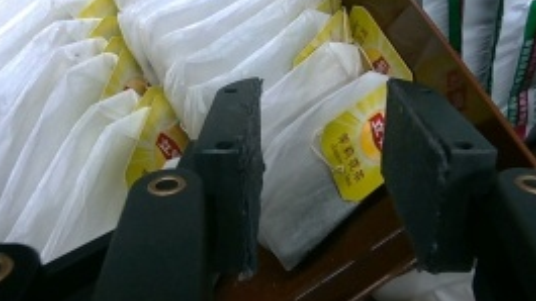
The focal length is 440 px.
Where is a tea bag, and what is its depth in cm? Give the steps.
Location: (27, 134)
Edges: (7, 119), (50, 156)
Apparent size = √((50 - 7)² + (156 - 119)²) = 57 px
True size ≈ 1.3 cm
Depth = focal length × true size / apparent size = 440 × 1.3 / 57 = 10.0 cm
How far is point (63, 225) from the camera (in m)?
0.103
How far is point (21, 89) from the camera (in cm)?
10.8
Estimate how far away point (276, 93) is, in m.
0.119
